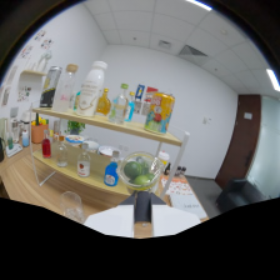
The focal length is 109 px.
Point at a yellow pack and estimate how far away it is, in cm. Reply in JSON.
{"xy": [159, 113], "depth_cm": 22.6}
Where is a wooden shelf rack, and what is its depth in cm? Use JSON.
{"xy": [94, 121], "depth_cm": 21.8}
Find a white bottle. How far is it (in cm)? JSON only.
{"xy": [93, 88], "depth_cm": 21.6}
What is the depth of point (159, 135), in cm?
23.5
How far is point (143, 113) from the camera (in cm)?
201.5
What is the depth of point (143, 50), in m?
1.683
